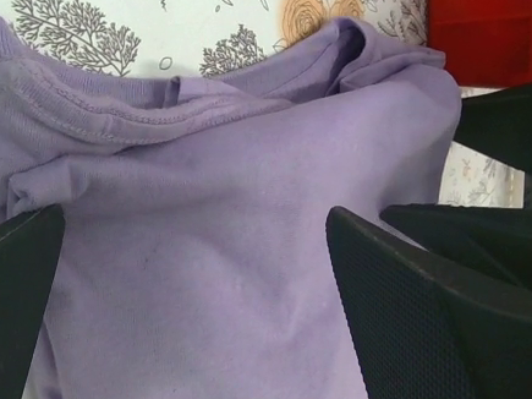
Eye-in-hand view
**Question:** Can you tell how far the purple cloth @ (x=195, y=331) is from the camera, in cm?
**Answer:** 19.0 centimeters

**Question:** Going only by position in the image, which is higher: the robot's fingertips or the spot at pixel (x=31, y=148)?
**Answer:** the spot at pixel (x=31, y=148)

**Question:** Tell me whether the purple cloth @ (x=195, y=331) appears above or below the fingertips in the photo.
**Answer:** below

